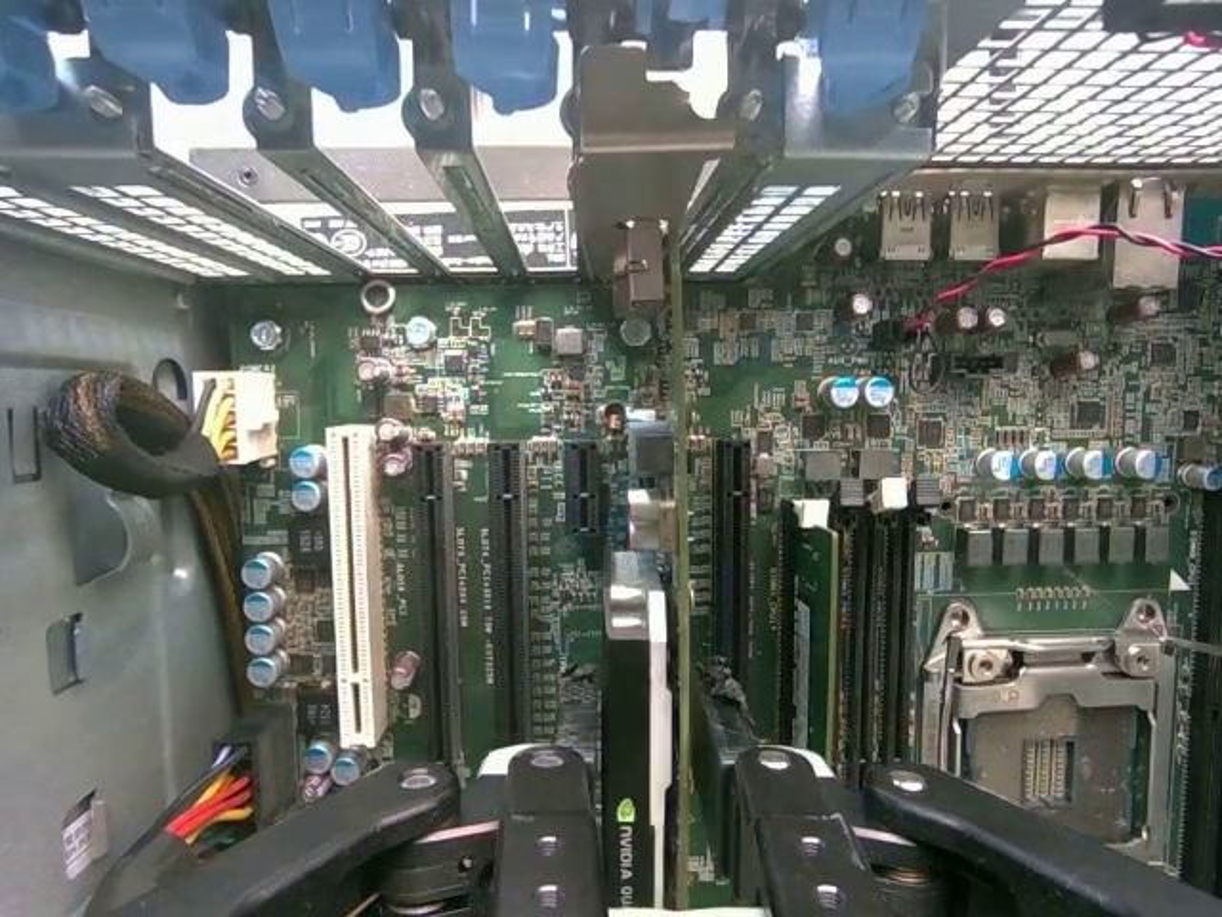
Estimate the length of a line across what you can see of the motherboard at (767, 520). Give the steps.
True size ≈ 27.4 cm
Edge pixels: (243, 476), (1200, 558)
Apparent size = √((1200 − 243)² + (558 − 476)²) = 961 px
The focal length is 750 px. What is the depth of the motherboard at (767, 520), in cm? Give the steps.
Depth = focal length × true size / apparent size = 750 × 27.4 / 961 = 21.4 cm
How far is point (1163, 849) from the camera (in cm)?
22.3
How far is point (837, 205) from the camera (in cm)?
12.4
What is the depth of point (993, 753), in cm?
21.8
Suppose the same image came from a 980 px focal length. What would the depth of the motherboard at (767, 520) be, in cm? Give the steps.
Depth = focal length × true size / apparent size = 980 × 27.4 / 961 = 27.9 cm
